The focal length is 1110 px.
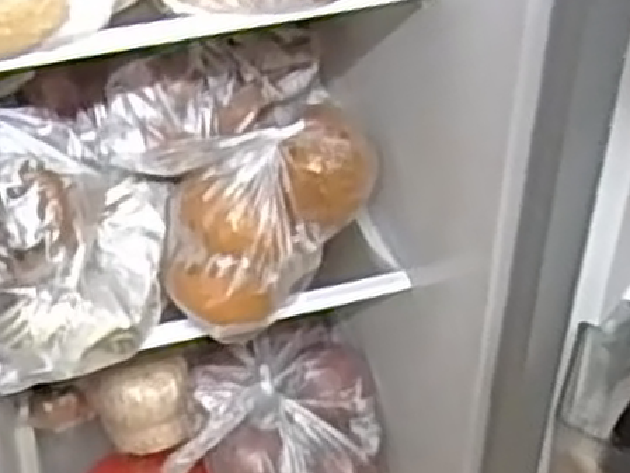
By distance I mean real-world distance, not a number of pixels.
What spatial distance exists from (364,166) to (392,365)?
0.877 feet

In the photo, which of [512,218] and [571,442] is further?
[512,218]

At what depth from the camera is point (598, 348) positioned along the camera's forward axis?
64.4 cm

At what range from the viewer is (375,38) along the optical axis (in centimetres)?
87.3

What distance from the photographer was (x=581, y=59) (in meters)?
0.57

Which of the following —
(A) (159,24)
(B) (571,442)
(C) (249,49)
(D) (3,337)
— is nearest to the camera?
(B) (571,442)

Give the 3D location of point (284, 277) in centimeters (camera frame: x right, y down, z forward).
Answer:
(-2.4, 3.1, 85.1)

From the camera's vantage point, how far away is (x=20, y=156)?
773 mm

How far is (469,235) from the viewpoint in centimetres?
80.6

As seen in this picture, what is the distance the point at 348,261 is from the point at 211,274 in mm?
244

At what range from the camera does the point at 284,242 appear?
84.0 cm

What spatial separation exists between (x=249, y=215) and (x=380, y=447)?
0.36 metres

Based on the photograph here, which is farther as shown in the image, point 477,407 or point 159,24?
point 477,407

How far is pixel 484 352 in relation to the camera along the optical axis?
0.83 metres

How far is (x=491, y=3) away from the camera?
676 mm

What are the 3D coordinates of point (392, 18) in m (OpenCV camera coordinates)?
(0.057, -0.161, 0.824)

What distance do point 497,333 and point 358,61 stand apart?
0.866 ft

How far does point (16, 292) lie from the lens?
785 mm

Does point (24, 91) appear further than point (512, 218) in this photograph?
Yes

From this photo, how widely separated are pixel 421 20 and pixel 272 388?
423mm

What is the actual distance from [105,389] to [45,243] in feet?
1.27

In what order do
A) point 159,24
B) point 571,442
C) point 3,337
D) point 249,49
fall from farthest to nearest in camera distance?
point 249,49 → point 3,337 → point 159,24 → point 571,442

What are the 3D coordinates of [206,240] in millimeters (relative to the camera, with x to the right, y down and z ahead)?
(-81, 3, 832)
